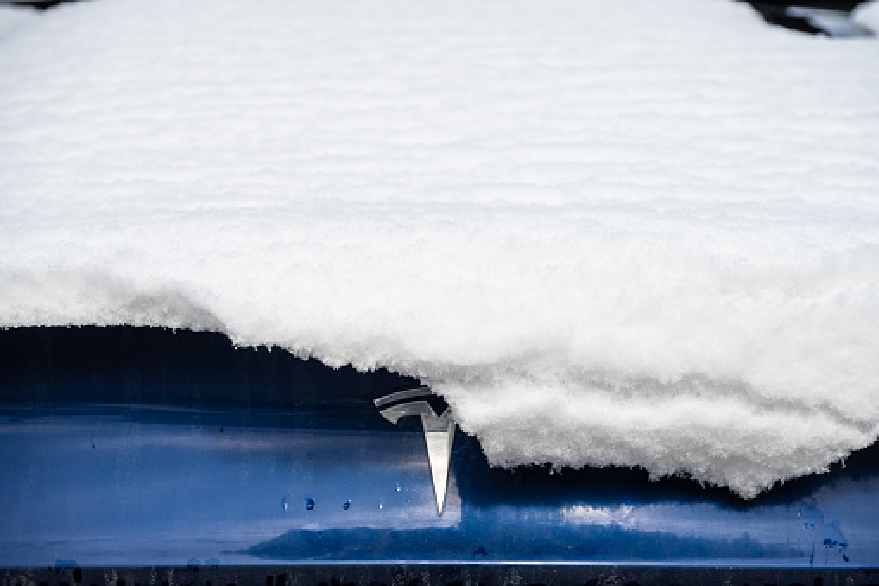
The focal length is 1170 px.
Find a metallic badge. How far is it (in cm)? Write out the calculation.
Position in the image: (432, 433)
Edges: (403, 391), (444, 503)
Apparent size = √((444 − 403)² + (503 − 391)²) = 119 px
Actual size ≈ 7.9 cm
Distance from the camera = focal length × actual size ÷ apparent size = 1170 × 7.9 ÷ 119 = 77.7 cm
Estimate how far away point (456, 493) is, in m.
0.775
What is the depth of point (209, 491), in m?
0.781
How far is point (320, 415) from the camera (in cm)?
78.8
